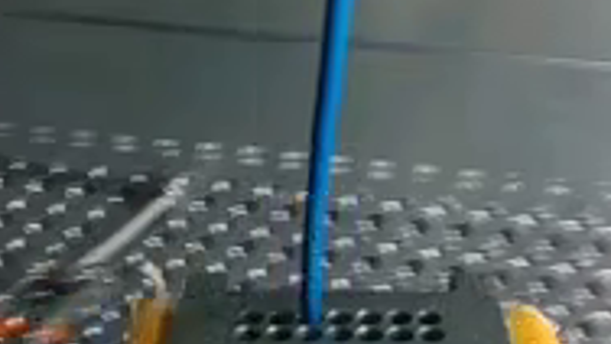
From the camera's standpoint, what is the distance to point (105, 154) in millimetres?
460

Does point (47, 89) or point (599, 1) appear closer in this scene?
point (599, 1)

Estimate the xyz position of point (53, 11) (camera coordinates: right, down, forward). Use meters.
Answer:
(-0.114, -0.073, 0.449)

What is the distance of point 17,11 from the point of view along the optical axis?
1.483 ft

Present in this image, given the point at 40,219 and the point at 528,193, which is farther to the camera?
the point at 40,219

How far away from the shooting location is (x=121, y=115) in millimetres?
454

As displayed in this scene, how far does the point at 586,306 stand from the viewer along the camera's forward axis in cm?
43.7

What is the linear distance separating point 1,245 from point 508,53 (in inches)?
10.14

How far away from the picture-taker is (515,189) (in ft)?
1.412

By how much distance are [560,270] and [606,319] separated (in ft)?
0.101

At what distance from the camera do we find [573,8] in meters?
0.408

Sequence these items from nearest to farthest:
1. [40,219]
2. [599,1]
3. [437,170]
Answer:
[599,1] → [437,170] → [40,219]

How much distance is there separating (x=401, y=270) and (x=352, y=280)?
2.4 centimetres

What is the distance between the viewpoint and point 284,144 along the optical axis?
444mm

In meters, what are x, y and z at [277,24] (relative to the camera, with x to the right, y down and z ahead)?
(-0.012, -0.065, 0.432)

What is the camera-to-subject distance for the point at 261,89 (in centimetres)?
44.0

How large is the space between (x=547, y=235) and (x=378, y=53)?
0.110 m

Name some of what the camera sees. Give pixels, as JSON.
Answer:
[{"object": "blue cable", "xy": [333, 73]}]
